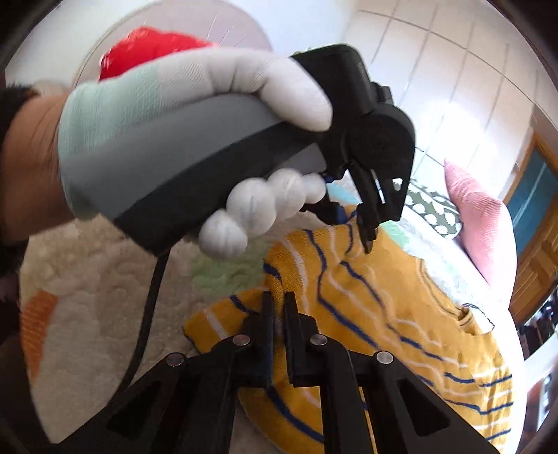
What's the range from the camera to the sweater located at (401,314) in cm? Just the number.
18.7
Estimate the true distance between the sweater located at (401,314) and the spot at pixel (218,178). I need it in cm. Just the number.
21.7
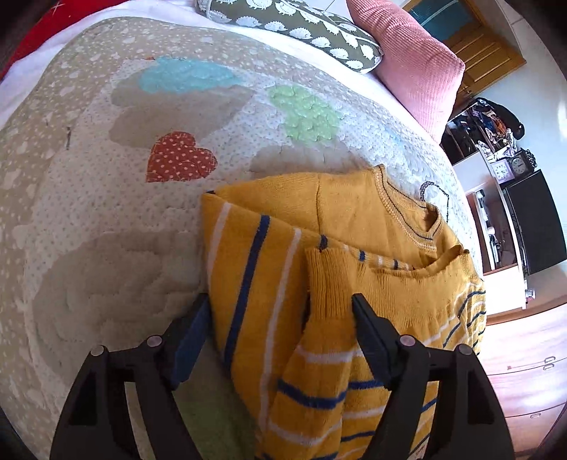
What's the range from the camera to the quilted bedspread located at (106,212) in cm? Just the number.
9.2
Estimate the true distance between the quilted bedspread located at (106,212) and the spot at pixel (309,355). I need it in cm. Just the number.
13.1
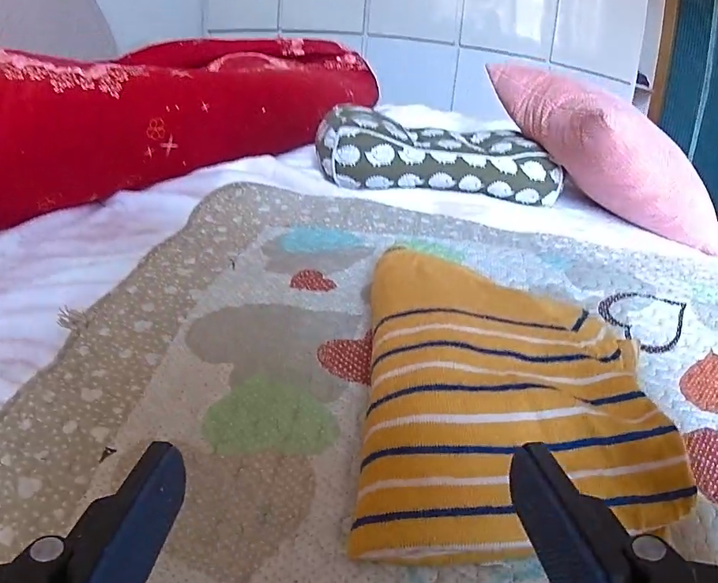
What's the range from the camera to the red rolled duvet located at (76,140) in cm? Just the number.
57.2
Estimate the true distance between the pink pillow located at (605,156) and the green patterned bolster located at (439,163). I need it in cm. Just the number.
26.4
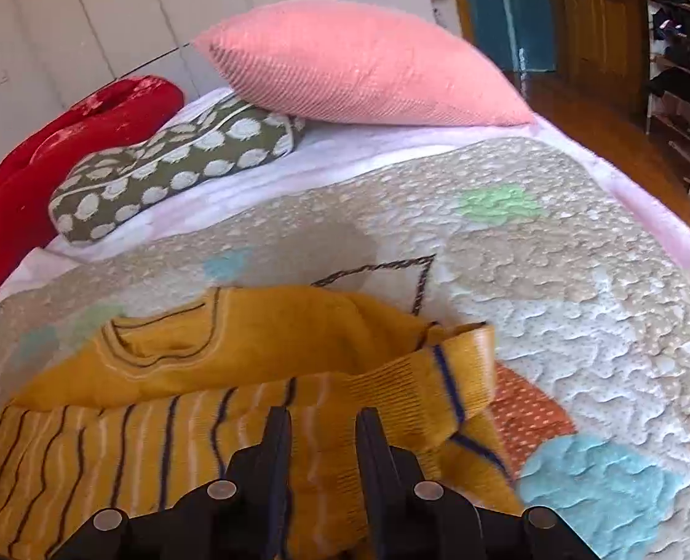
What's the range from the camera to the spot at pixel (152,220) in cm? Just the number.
48.0
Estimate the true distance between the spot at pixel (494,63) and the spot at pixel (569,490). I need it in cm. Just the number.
306.4
